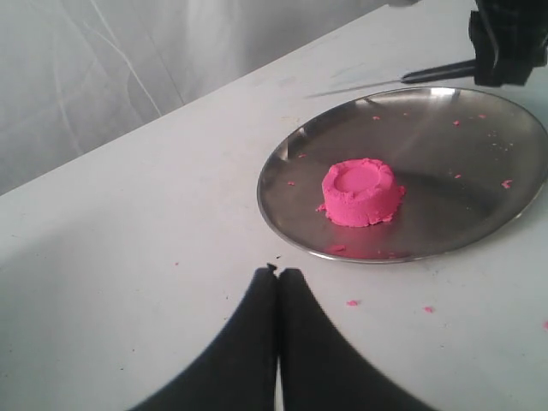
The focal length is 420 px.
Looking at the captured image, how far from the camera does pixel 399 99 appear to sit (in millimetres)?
487

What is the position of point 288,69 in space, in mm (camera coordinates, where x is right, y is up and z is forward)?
(27, 204, 739)

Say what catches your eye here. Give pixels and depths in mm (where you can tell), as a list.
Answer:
- black knife [437, 72]
- steel plate [446, 145]: 407 mm
- pink dough [362, 190]: 350 mm
- white table [387, 312]: 283 mm

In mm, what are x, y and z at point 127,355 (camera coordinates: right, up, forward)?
(-114, -132, 332)

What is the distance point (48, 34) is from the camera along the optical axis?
0.697 meters

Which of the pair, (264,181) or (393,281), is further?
(264,181)

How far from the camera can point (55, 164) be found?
2.708 feet

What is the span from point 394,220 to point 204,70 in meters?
0.594

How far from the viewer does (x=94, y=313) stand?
385 mm

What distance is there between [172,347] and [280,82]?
0.486 metres

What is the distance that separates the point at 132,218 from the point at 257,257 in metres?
0.198

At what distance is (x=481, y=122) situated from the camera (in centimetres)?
41.5

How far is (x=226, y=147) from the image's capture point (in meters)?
0.563

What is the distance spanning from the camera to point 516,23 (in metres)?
0.272

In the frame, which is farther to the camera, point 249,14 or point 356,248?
point 249,14

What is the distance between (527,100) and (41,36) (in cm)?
70.5

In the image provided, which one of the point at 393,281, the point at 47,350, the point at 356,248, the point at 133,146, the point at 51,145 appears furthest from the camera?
the point at 51,145

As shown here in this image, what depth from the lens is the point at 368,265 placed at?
1.055 feet
